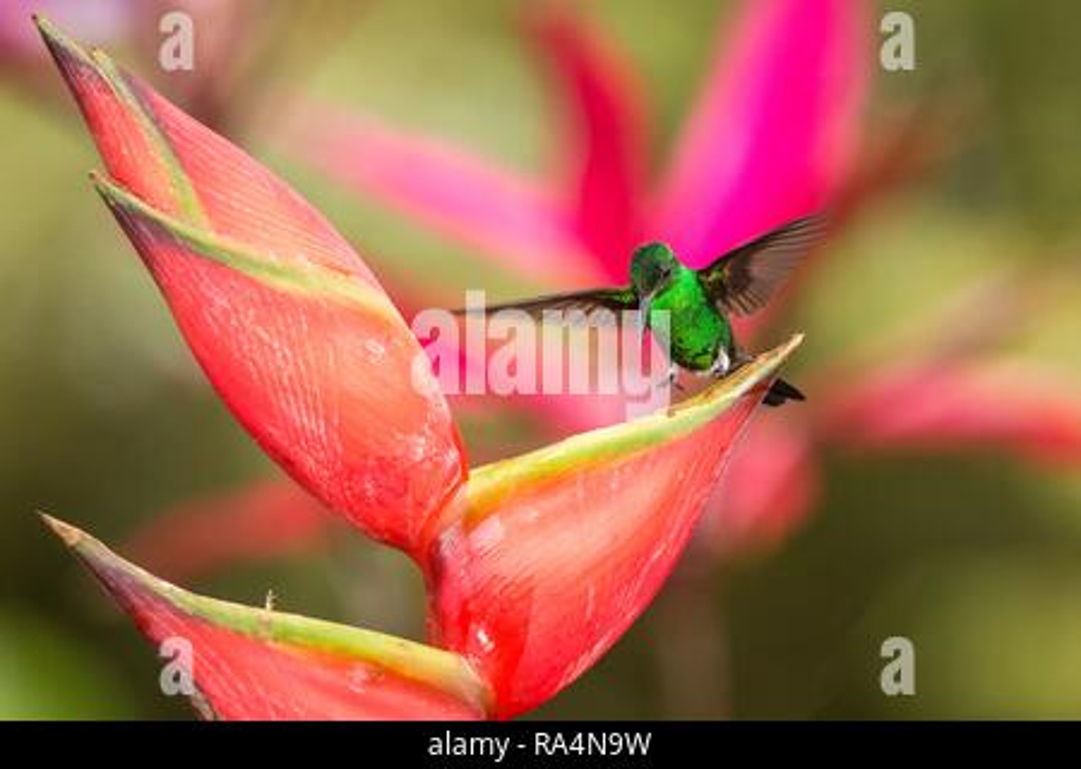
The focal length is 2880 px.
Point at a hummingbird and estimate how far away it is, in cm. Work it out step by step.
Pixel: (690, 301)
Edges: (455, 311), (810, 248)
Span in the image = sqrt((810 - 455)^2 + (311 - 248)^2) = 361 px
Real span ≈ 10.4 cm
Depth = focal length * real span / span in the image = 2880 * 10.4 / 361 = 83.0 cm
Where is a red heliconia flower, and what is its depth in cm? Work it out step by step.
Pixel: (378, 448)
Edges: (39, 22), (587, 664)
Span in the image = sqrt((587 - 39)^2 + (664 - 22)^2) = 844 px
Real span ≈ 18.5 cm
Depth = focal length * real span / span in the image = 2880 * 18.5 / 844 = 63.1 cm
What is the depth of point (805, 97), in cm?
98.8
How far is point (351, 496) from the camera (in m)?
0.633
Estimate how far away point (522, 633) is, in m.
0.636
